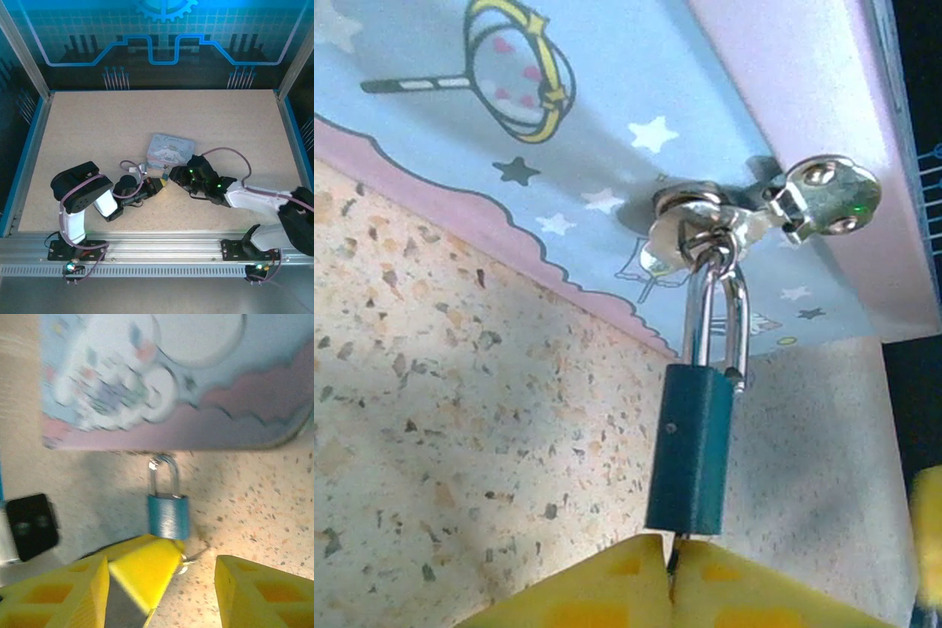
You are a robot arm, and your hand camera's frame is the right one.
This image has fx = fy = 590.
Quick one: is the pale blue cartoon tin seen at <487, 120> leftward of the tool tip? Yes.
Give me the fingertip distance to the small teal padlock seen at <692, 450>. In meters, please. 0.023
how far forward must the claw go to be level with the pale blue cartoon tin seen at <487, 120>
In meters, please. 0.013
